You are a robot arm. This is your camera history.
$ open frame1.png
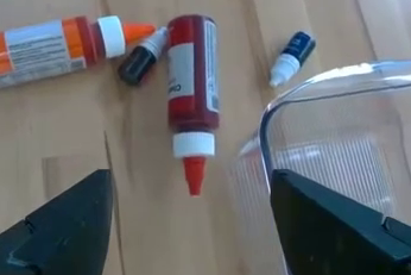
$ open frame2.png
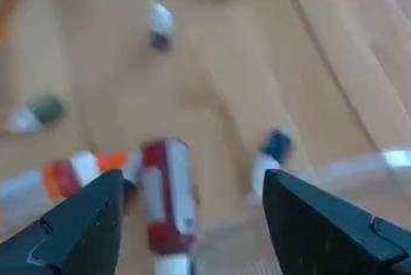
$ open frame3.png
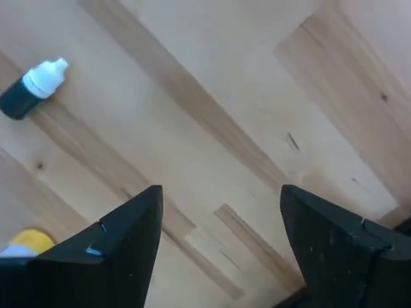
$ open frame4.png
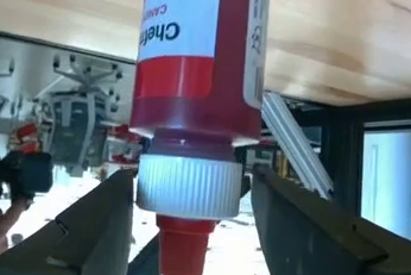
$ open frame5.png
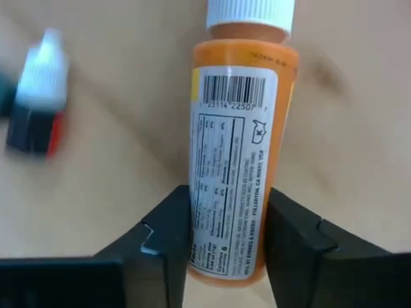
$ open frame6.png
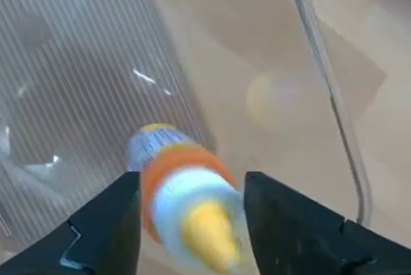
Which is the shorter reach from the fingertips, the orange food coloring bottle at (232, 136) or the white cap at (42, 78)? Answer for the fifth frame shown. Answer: Looking at the orange food coloring bottle at (232, 136) and the white cap at (42, 78), the one closer to the robot's fingers is the orange food coloring bottle.
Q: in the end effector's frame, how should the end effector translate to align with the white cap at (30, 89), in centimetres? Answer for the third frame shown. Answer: Getting the TCP in line with the white cap at (30, 89) takes 11.1 centimeters left and 3.5 centimeters up.
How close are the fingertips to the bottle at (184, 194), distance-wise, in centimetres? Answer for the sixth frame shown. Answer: Measured at the fingertips, my distance to the bottle at (184, 194) is 0.5 centimeters.
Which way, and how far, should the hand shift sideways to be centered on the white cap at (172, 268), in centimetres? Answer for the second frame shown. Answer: Lining my fingers up with the white cap at (172, 268) takes a sideways move of 0.6 centimeters left.
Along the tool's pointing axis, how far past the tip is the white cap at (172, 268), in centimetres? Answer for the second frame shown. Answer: The forward distance from the fingertips along the gripper's pointing direction to the white cap at (172, 268) is 10.4 centimeters.
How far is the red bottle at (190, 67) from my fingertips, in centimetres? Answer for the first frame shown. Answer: The red bottle at (190, 67) is located 15.3 centimeters from the end effector's fingertips.
